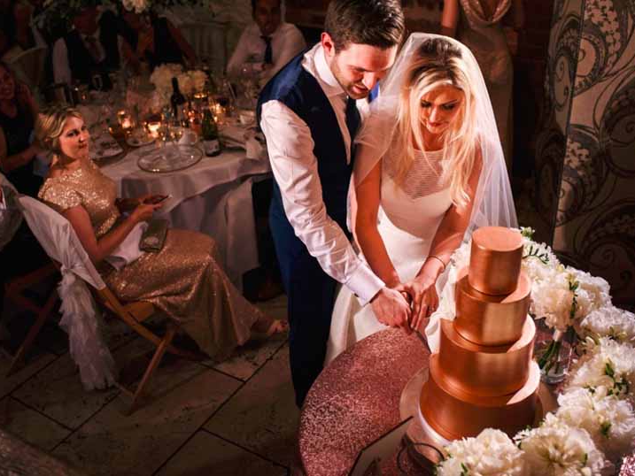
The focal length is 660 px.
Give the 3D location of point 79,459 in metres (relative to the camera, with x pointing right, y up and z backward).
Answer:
(-0.95, -0.88, -2.62)

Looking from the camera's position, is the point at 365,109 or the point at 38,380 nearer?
the point at 365,109

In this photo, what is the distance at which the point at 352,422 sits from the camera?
5.13 feet

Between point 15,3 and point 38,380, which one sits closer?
point 38,380

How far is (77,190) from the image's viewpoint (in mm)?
2695

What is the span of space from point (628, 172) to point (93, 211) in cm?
236

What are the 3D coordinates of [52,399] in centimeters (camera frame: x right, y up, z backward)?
(-118, -72, -294)

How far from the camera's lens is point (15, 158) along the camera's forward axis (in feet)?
11.0

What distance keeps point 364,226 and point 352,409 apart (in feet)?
2.82

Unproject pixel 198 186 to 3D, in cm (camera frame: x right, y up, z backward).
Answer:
(-58, 25, -320)

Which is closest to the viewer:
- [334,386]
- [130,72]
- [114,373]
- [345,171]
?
[334,386]

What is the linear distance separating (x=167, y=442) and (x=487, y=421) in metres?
1.72

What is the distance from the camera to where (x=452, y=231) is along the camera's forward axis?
235 cm

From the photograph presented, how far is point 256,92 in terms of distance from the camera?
380 centimetres

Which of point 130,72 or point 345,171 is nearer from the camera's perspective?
point 345,171

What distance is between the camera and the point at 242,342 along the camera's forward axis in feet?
10.2

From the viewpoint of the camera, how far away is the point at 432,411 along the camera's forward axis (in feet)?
4.72

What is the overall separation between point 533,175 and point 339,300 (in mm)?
2365

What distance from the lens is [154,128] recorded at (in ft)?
11.2

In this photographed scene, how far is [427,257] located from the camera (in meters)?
2.37

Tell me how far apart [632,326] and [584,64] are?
5.71 feet

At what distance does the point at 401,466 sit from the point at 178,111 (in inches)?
105

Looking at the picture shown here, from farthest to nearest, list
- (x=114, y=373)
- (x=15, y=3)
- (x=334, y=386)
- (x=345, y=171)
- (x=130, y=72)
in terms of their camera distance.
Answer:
(x=15, y=3)
(x=130, y=72)
(x=114, y=373)
(x=345, y=171)
(x=334, y=386)
